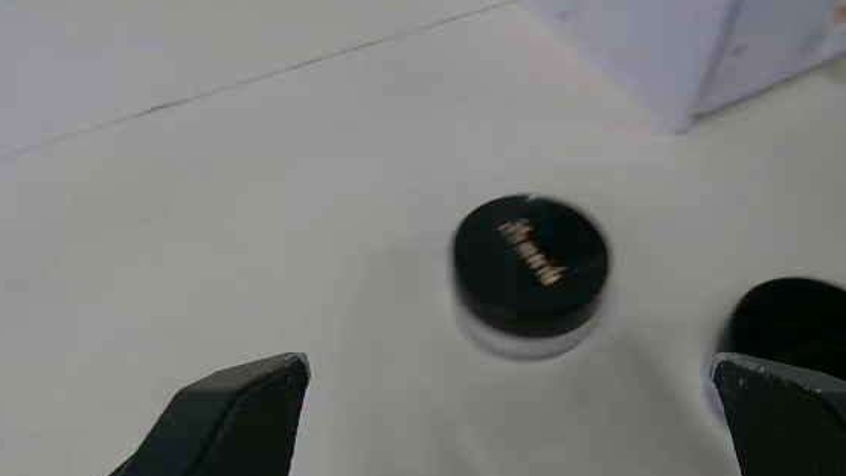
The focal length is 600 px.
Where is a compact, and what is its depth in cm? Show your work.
Location: (528, 255)
Opposite edges: (531, 196), (531, 357)
Apparent span = 357 - 196 = 161 px
Real span ≈ 5.6 cm
Distance from the camera = focal length × real span / apparent span = 600 × 5.6 / 161 = 20.9 cm
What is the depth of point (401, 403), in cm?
19.3
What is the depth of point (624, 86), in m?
0.285
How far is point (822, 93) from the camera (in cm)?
28.4
